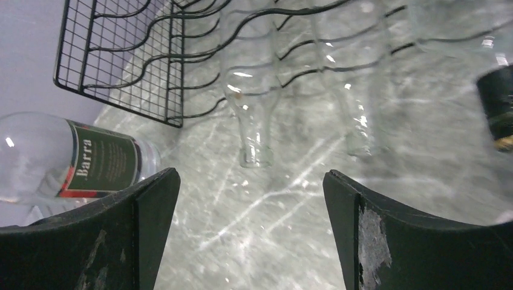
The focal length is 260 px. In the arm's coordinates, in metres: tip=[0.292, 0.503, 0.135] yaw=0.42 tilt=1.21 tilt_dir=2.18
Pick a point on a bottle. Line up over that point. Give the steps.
Bottle: pixel (70, 162)
Spot straight below the gripper: (312, 195)
Offset right in the image ≈ -0.205 m
Offset up in the image ≈ 0.030 m
Image right, in the arm's axes = (cos(yaw), sin(yaw)) = (cos(0.42), sin(0.42)) = (0.913, 0.408)
Image up, in the arm's axes = (-sin(yaw), cos(yaw)) = (-0.408, 0.913)
Move = offset right × image right + offset up × image up = -0.205 × (0.913, 0.408) + 0.030 × (-0.408, 0.913) = (-0.199, -0.056) m
New position = tip + move = (0.292, 0.503) + (-0.199, -0.056) = (0.093, 0.447) m
Length of the move = √((-0.199)² + (-0.056)²) = 0.207 m
Lined up to begin with (within 0.02 m)? 0.207 ≥ 0.02, so no
